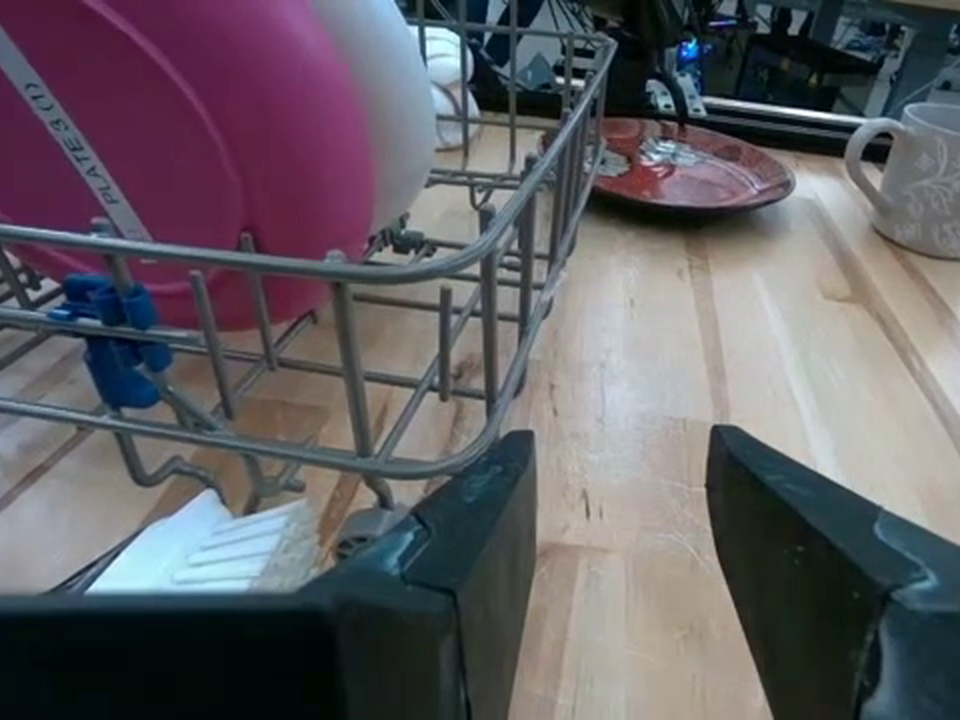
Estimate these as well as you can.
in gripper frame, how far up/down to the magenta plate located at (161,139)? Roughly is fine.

5cm up

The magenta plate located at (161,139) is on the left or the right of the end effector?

Left

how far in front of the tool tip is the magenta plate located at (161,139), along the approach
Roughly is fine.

10cm

